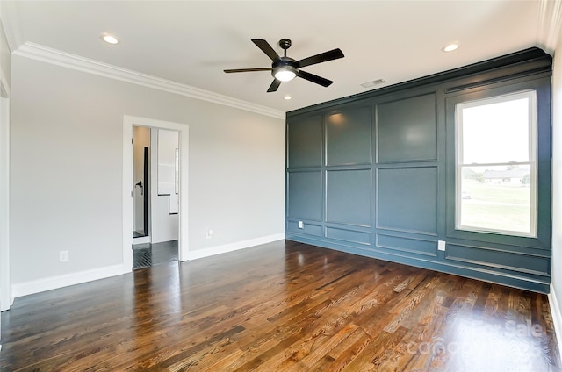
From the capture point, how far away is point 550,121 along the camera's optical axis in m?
2.84

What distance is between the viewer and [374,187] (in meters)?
4.38

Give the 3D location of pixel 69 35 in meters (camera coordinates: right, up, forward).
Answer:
(-2.12, 1.51, 2.66)

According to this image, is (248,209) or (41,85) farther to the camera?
(248,209)

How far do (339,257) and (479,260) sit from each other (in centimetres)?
188

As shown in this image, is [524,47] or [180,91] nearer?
[524,47]

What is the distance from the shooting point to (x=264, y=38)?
106 inches

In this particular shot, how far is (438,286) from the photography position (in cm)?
314

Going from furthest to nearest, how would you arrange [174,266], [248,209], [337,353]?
1. [248,209]
2. [174,266]
3. [337,353]

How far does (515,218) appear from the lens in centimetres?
312

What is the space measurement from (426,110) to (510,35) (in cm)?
124

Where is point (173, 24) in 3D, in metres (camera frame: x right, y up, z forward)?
(-1.00, 1.50, 2.46)

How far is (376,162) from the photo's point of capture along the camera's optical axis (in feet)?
14.3

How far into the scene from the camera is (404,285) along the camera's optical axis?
3.18 m

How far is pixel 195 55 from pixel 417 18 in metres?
2.33

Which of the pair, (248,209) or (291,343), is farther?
(248,209)

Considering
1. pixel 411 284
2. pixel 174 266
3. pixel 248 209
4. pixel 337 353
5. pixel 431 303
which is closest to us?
pixel 337 353

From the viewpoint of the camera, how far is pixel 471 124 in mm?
3461

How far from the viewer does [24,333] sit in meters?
2.14

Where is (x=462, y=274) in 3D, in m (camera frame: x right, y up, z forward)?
(2.38, -1.16, 3.48)

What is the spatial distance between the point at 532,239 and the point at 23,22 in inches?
222

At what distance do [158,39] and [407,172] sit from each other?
12.0 feet

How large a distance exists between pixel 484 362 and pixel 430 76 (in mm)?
3433
